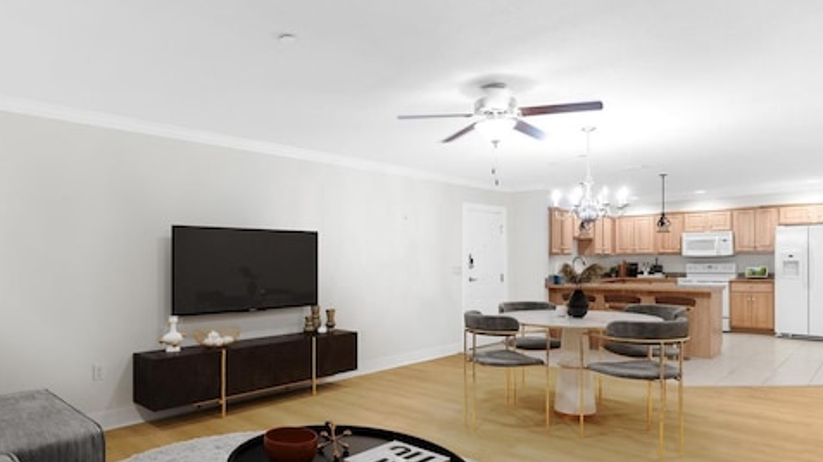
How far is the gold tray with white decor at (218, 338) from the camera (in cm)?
454.3
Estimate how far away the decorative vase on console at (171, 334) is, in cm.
435.5
